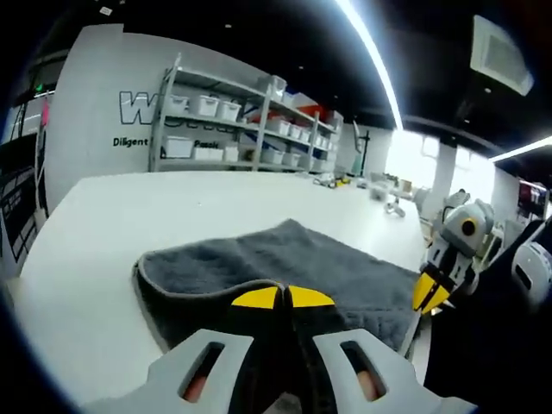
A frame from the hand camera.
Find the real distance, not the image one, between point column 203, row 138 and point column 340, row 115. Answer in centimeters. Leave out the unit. 411
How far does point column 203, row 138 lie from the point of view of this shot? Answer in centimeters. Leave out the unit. 256
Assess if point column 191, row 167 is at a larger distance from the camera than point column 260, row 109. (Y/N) N
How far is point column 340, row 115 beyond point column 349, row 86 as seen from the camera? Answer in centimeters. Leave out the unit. 149
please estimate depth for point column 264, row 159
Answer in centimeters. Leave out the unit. 333
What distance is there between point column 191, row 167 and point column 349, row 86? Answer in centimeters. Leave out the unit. 374
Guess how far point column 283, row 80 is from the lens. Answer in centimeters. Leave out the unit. 260
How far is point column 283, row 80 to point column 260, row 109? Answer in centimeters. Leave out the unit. 72
